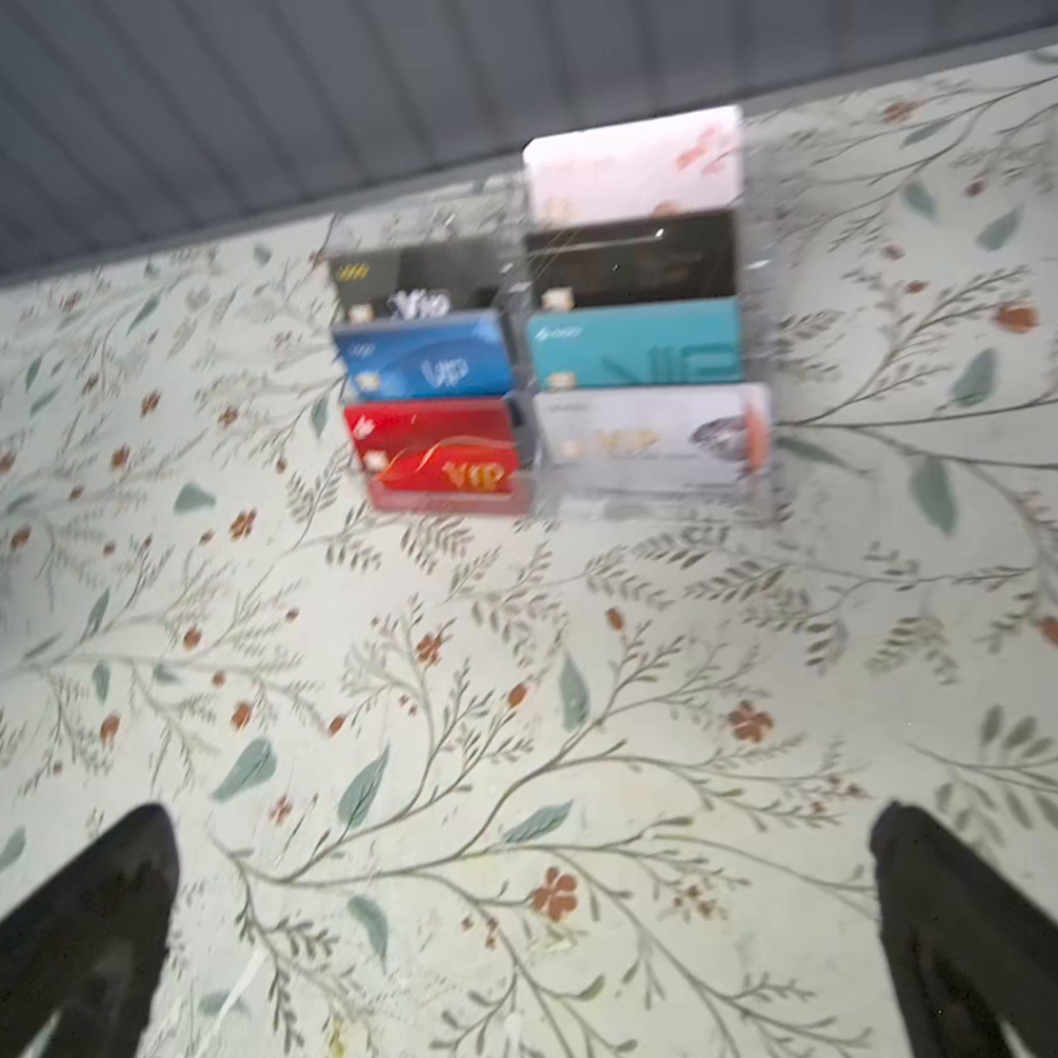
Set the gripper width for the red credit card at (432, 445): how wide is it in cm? 4.3 cm
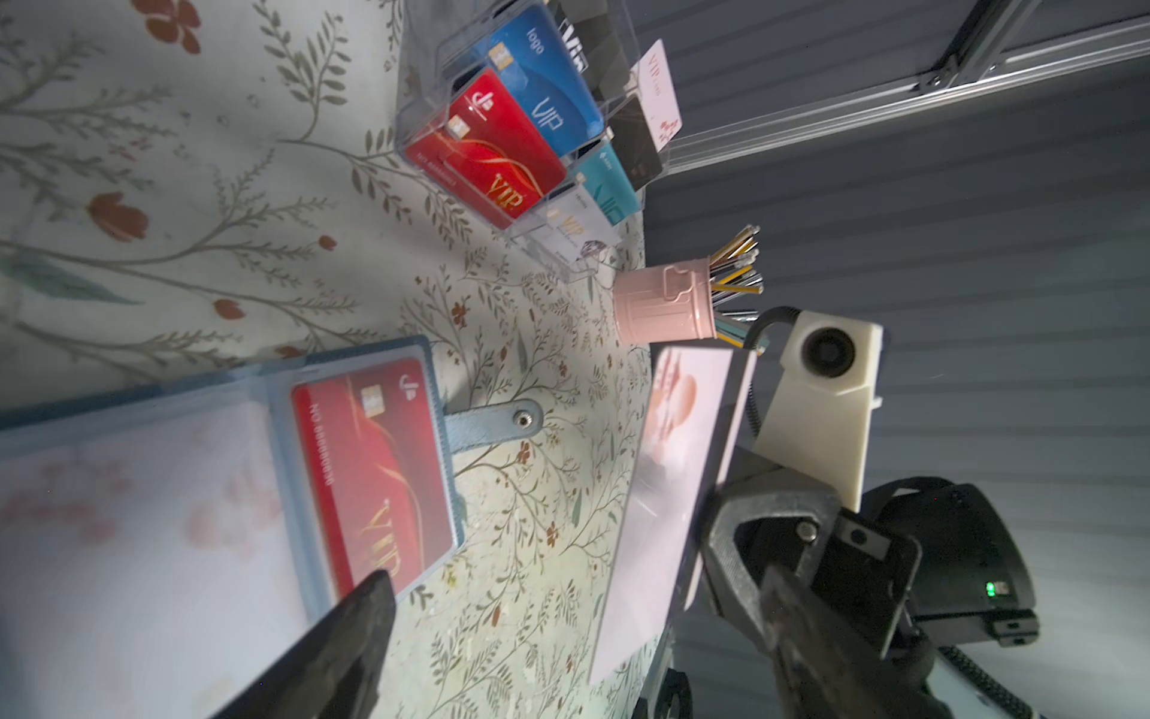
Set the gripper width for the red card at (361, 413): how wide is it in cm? 5.4 cm
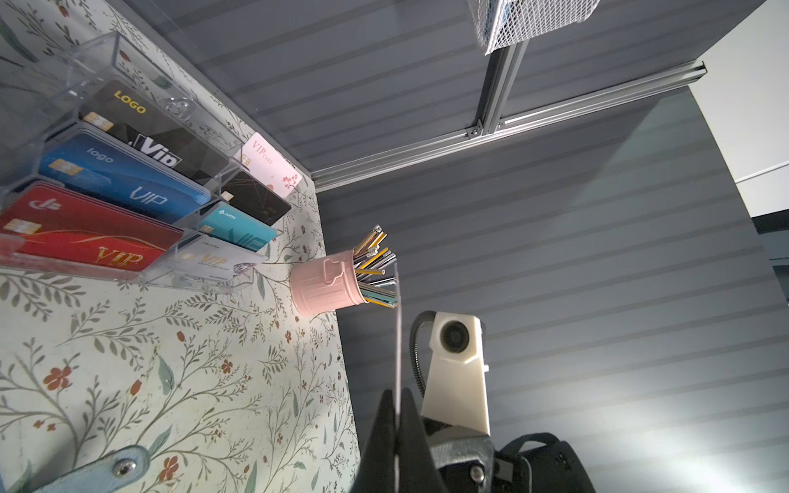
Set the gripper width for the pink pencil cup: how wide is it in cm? 11.3 cm
